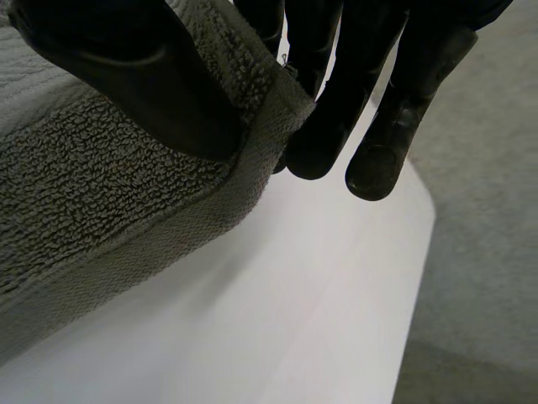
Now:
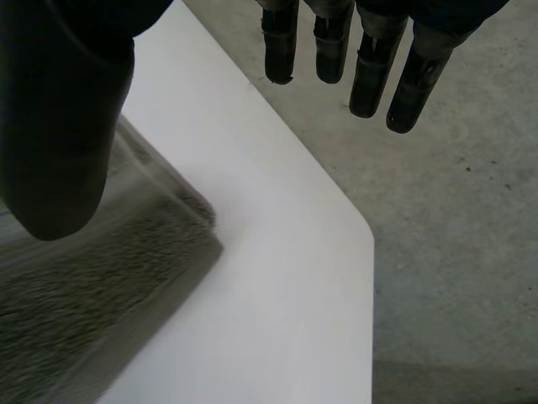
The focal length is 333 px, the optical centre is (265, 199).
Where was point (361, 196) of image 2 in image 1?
[430, 169]
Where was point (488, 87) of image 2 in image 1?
out of view
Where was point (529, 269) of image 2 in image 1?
out of view
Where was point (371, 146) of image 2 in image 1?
[451, 114]
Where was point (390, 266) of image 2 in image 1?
[448, 248]
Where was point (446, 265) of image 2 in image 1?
[514, 257]
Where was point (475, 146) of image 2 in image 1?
out of view
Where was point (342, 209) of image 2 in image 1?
[406, 179]
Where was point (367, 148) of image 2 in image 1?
[446, 117]
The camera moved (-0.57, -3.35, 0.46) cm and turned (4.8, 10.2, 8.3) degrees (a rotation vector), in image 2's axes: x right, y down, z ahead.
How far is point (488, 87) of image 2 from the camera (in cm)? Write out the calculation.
In image 1: out of view, so can't triangulate
Depth by eye ≈ 53.8 cm
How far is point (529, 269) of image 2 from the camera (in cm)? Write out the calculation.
In image 1: out of view, so can't triangulate
Depth by eye ≈ 63.0 cm
